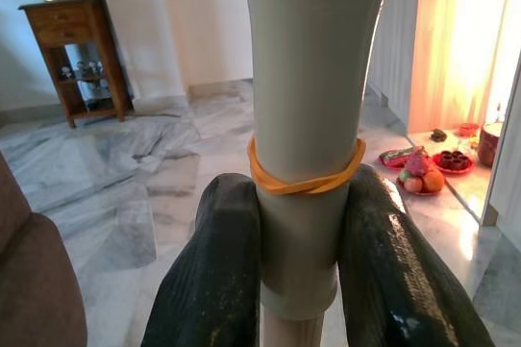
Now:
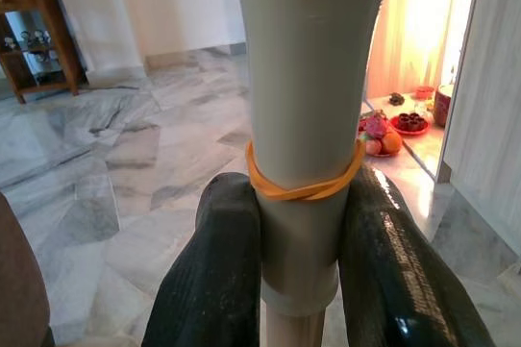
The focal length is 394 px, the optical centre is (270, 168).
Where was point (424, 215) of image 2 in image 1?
[467, 258]
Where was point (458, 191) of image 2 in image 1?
[505, 237]
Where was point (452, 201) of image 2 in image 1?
[499, 246]
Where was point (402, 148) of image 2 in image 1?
[444, 187]
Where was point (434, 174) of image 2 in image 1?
[478, 216]
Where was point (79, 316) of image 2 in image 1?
[114, 344]
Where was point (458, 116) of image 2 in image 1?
[506, 157]
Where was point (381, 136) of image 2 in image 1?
[422, 175]
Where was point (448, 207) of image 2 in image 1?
[494, 252]
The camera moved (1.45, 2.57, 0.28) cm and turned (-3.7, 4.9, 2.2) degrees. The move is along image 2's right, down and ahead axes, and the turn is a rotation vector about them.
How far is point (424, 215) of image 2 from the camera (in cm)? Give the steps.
Same point in image 1: (467, 258)
Lens distortion: small
With the camera's turn undone = (467, 258) rotated by (3.7, -4.9, -2.2) degrees = (427, 222)
Disparity in y = 222 - 215 = 7 px, too small to triangulate
Estimated depth ~ 116.3 cm
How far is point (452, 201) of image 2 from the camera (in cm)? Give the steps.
Same point in image 1: (499, 246)
Lens distortion: small
With the camera's turn undone = (499, 246) rotated by (3.7, -4.9, -2.2) degrees = (456, 209)
Disparity in y = 209 - 201 = 8 px, too small to triangulate
Estimated depth ~ 119.9 cm
